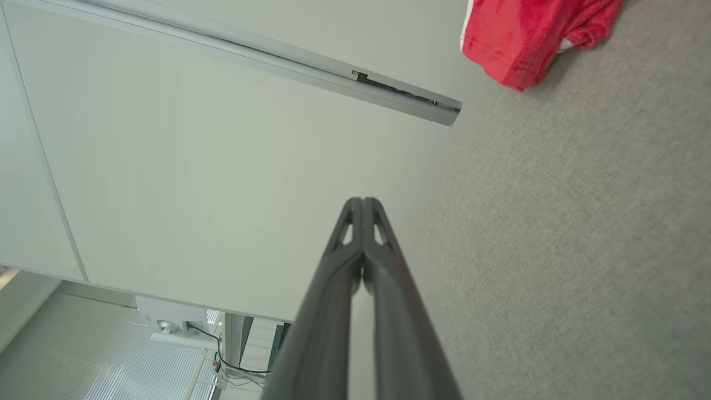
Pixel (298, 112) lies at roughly 687 millimeters from the camera.
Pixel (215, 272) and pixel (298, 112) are 708 millimeters apart.
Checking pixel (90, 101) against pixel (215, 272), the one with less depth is pixel (90, 101).
